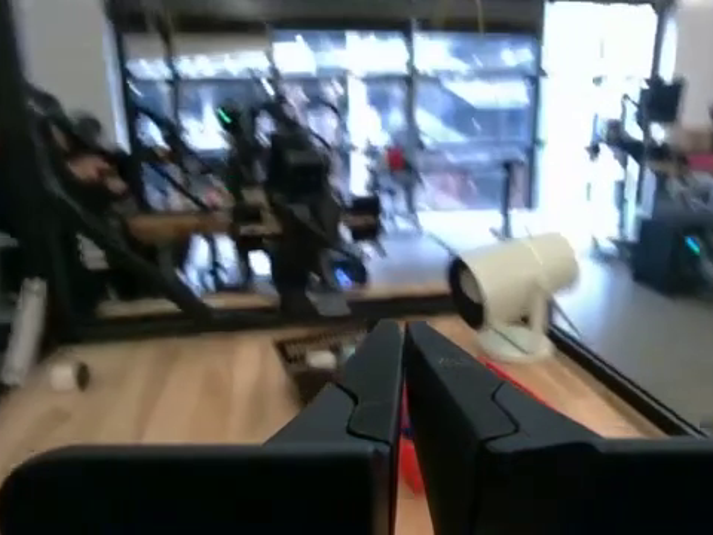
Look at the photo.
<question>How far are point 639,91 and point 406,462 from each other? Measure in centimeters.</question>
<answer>394cm</answer>
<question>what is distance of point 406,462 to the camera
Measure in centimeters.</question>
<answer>43cm</answer>
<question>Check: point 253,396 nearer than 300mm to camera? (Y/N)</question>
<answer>N</answer>
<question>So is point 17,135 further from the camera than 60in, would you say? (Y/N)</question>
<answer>N</answer>
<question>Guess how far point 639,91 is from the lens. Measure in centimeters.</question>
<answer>347cm</answer>
